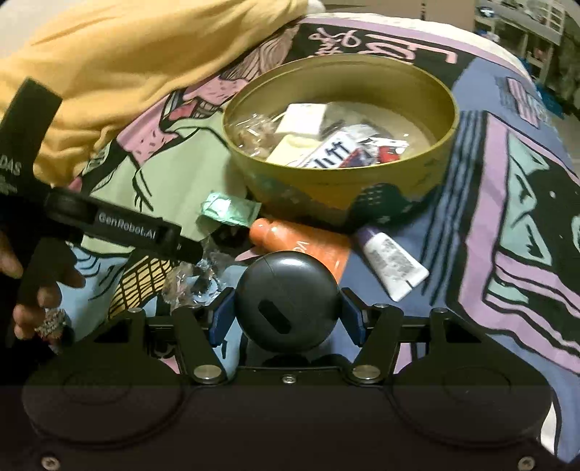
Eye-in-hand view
- What distance is the dark ball seen at x=286, y=300 from the camera at?
a) 12.1 centimetres
b) 6.7 centimetres
- a
- Could you check if the surface at x=173, y=92 is closer to the camera than 30 centimetres?
a) Yes
b) No
- b
- Let me check the distance from the dark ball seen at x=286, y=300 to the yellow blanket seen at x=144, y=69.
a) 55.2 centimetres
b) 118.1 centimetres
c) 25.8 centimetres
- a
